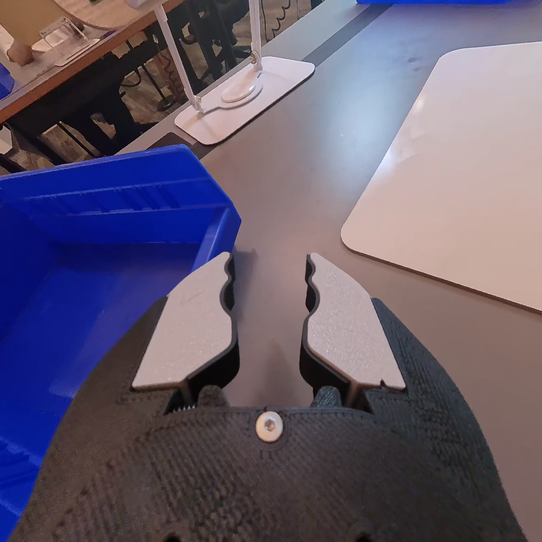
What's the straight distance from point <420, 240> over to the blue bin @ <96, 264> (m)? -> Around 0.355 m.
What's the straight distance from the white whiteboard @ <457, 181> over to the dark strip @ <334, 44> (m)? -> Around 0.372 m.
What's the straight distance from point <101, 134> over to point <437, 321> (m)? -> Around 2.166 m.
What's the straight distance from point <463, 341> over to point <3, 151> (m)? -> Around 4.568 m.
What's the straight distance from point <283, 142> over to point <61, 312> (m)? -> Around 0.340 m.
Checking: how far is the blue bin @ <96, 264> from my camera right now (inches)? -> Around 11.2 in.
